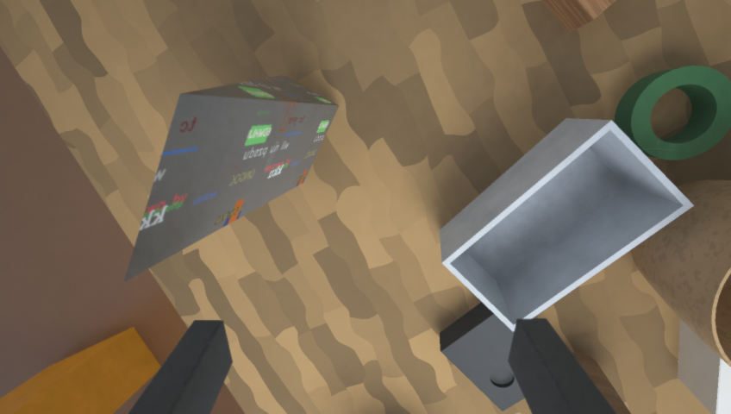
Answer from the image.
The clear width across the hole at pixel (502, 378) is 17 millimetres.
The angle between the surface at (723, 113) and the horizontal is 0 deg.
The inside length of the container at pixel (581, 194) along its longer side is 104 millimetres.
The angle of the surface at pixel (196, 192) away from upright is 0 deg.
